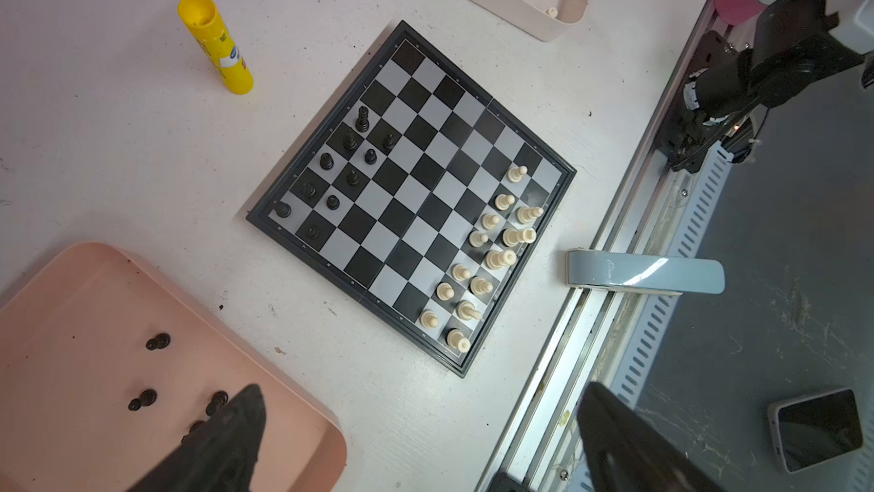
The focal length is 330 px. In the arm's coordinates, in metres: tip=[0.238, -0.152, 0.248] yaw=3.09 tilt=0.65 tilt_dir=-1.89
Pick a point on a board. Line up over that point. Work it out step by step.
Board: pixel (389, 244)
Spot straight below the gripper: (369, 313)
Offset right in the image ~ 0.017 m
Offset up in the image ~ 0.063 m
Image right, in the arm's axes = (cos(yaw), sin(yaw)) = (cos(3.09), sin(3.09)) = (-0.999, 0.052)
Image up, in the arm's axes = (-sin(yaw), cos(yaw)) = (-0.052, -0.999)
Move = offset right * image right + offset up * image up = 0.017 * (-0.999, 0.052) + 0.063 * (-0.052, -0.999) = (-0.020, -0.062) m
Target = tip + move = (0.238, -0.152) + (-0.020, -0.062) = (0.218, -0.214) m
Length of the move = sqrt((-0.020)**2 + (-0.062)**2) = 0.065 m
Already lined up (within 0.02 m)? 0.065 >= 0.02, so no
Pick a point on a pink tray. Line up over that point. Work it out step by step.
Pink tray: pixel (51, 447)
Spot straight below the gripper: (369, 313)
Offset right in the image ~ -0.251 m
Offset up in the image ~ -0.089 m
Image right, in the arm's axes = (cos(yaw), sin(yaw)) = (cos(3.09), sin(3.09)) = (-0.999, 0.052)
Image up, in the arm's axes = (-sin(yaw), cos(yaw)) = (-0.052, -0.999)
Move = offset right * image right + offset up * image up = -0.251 * (-0.999, 0.052) + (-0.089) * (-0.052, -0.999) = (0.255, 0.076) m
Target = tip + move = (0.238, -0.152) + (0.255, 0.076) = (0.493, -0.076) m
Length of the move = sqrt(0.255**2 + 0.076**2) = 0.266 m
Already lined up (within 0.02 m)? 0.266 >= 0.02, so no
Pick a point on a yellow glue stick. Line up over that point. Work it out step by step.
Yellow glue stick: pixel (198, 10)
Spot straight below the gripper: (369, 313)
Offset right in the image ~ -0.132 m
Offset up in the image ~ 0.213 m
Image right, in the arm's axes = (cos(yaw), sin(yaw)) = (cos(3.09), sin(3.09)) = (-0.999, 0.052)
Image up, in the arm's axes = (-sin(yaw), cos(yaw)) = (-0.052, -0.999)
Move = offset right * image right + offset up * image up = -0.132 * (-0.999, 0.052) + 0.213 * (-0.052, -0.999) = (0.121, -0.220) m
Target = tip + move = (0.238, -0.152) + (0.121, -0.220) = (0.359, -0.372) m
Length of the move = sqrt(0.121**2 + (-0.220)**2) = 0.251 m
Already lined up (within 0.02 m)? 0.251 >= 0.02, so no
